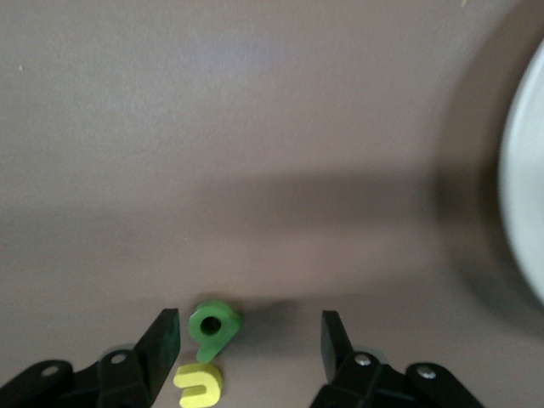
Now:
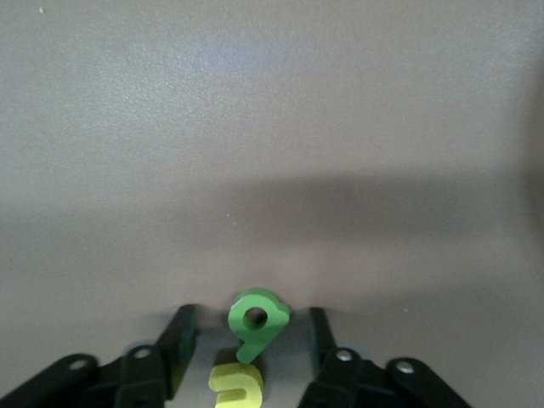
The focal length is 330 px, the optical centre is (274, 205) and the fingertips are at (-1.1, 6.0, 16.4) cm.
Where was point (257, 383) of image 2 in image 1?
[216, 380]
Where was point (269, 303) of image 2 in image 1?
[223, 312]
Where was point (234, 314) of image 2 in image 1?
[193, 322]
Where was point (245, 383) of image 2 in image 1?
[205, 380]
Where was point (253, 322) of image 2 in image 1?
[209, 328]
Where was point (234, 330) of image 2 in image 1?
[193, 335]
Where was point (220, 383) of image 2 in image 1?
[184, 381]
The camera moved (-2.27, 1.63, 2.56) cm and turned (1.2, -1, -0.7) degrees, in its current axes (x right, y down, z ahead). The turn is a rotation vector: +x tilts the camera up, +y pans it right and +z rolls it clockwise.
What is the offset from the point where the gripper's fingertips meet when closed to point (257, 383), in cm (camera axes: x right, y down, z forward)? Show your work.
In image 1: (216, 380)
Lens distortion: small
Corrected for the turn = (216, 380) rotated by (-1.2, 1, 0.7) degrees = (219, 388)
Disparity in x = 219 - 257 = -38 px
Pixels from centre = 219 - 274 = -55 px
Depth = (focal length * move right - pixels from centre * move ahead) / disparity = (330 * (-2.27) - (-55) * 2.56) / (-38) = (-749.1 - (-140.8)) / (-38) = -608.3 / (-38) = 16.0 cm
Right of the camera = (x - centre x) * depth / focal length = (257 - 274) * 16.0 / 330 = -0.8 cm
Down from the camera = (y - centre y) * depth / focal length = (383 - 205) * 16.0 / 330 = 8.6 cm
Offset = (right, down, depth) - fingertips = (-0.8, 8.6, 16.0) - (-1.1, 6.0, 16.4) = (0.3, 2.6, -0.4) cm
Is that point where the fingertips would close? no
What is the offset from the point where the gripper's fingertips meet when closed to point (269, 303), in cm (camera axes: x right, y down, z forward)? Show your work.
In image 1: (223, 312)
Lens distortion: small
Corrected for the turn = (223, 312) rotated by (-1.2, 1, 0.7) degrees = (227, 319)
Disparity in x = 227 - 269 = -42 px
Pixels from centre = 227 - 274 = -47 px
Depth = (focal length * move right - pixels from centre * move ahead) / disparity = (330 * (-2.27) - (-47) * 2.56) / (-42) = (-749.1 - (-120.32)) / (-42) = -628.78 / (-42) = 15.0 cm
Right of the camera = (x - centre x) * depth / focal length = (269 - 274) * 15.0 / 330 = -0.2 cm
Down from the camera = (y - centre y) * depth / focal length = (303 - 205) * 15.0 / 330 = 4.5 cm
Offset = (right, down, depth) - fingertips = (-0.2, 4.5, 15.0) - (-1.1, 6.0, 16.4) = (0.9, -1.5, -1.4) cm
Is that point where the fingertips would close? maybe
